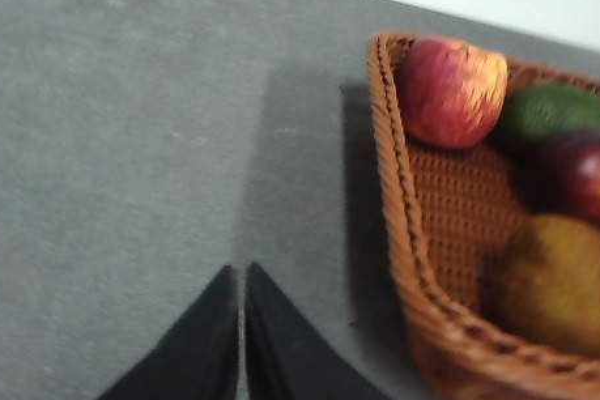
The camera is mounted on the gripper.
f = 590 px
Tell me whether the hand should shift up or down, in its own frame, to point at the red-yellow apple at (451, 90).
Down
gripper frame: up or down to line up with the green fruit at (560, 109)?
Down
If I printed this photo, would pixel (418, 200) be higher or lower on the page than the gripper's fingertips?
Higher
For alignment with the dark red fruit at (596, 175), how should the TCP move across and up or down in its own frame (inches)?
7.7 in right / 2.5 in down
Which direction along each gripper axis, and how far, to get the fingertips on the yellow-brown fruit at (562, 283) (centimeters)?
13.3 cm right / 7.3 cm down / 10.8 cm forward
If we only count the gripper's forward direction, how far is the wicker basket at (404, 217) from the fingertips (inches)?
~4.7 in
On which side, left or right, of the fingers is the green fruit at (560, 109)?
Right
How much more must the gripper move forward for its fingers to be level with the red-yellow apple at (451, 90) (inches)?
~10.0 in
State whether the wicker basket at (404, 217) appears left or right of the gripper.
Right
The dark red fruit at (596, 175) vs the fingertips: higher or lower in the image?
Higher
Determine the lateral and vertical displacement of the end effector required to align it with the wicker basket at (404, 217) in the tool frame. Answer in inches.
2.7 in right / 1.9 in down
